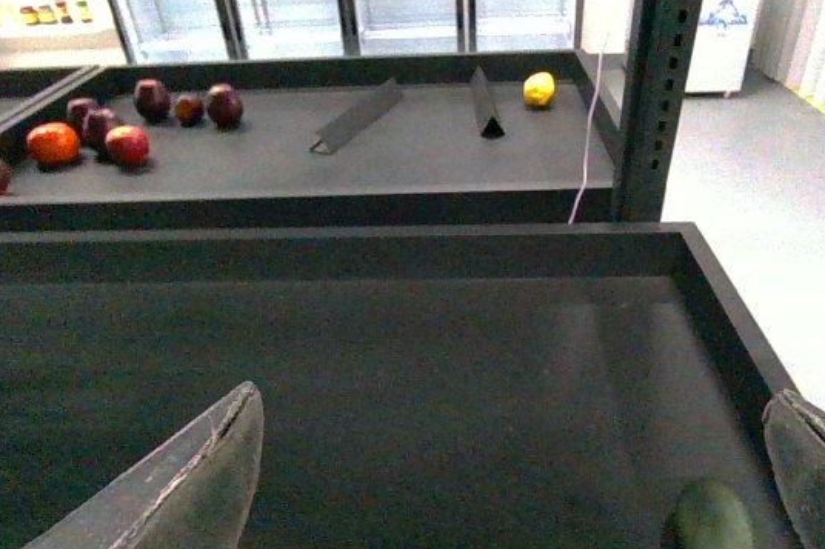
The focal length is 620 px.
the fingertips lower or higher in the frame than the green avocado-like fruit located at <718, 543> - higher
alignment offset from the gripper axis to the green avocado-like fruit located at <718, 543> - right: 18.2cm, down: 33.6cm
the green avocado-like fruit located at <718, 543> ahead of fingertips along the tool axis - 21.8cm
